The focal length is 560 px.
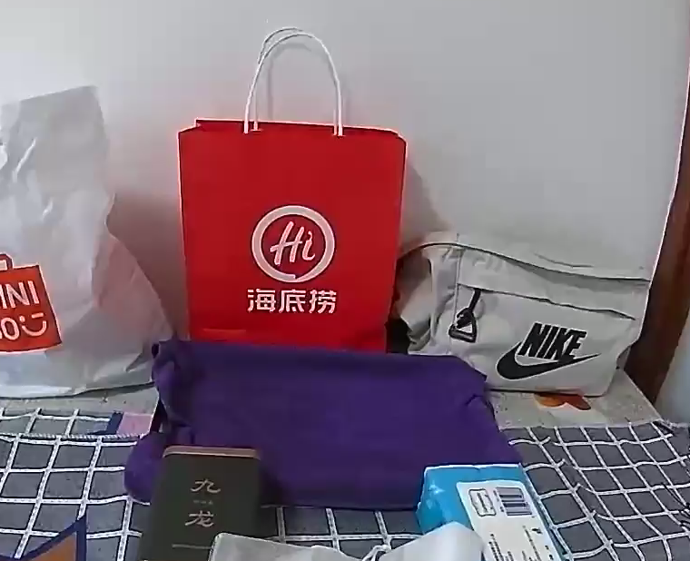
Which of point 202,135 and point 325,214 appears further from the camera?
point 325,214

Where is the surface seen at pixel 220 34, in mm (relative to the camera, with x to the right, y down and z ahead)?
(-126, -295, 599)

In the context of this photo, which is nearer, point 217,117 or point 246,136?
point 246,136

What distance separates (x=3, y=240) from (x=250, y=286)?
0.26 meters

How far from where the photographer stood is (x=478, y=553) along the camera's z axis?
0.33 metres

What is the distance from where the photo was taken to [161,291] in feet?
2.27

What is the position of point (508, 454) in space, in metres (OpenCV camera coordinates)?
(0.158, 0.153, 0.493)

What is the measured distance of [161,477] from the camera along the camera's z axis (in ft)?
1.22

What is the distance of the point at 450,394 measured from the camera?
1.999 ft

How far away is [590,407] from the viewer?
0.67 metres

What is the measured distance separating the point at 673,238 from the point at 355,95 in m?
0.54

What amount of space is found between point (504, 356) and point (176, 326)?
41.2 centimetres

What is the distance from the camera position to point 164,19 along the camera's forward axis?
1.899 feet

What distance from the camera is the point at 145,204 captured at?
653 millimetres

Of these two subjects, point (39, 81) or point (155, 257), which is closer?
point (39, 81)

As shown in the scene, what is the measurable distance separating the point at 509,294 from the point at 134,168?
1.514 feet

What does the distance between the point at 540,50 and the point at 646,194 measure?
274mm

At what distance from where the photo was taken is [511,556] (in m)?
0.35

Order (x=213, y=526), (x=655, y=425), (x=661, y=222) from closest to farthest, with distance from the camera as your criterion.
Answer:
(x=213, y=526) < (x=655, y=425) < (x=661, y=222)

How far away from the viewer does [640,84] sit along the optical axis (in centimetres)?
71.0

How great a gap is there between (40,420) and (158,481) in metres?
0.21

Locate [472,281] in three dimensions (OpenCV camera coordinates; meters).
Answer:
(0.147, -0.004, 0.640)

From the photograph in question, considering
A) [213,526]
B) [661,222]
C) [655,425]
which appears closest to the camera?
[213,526]
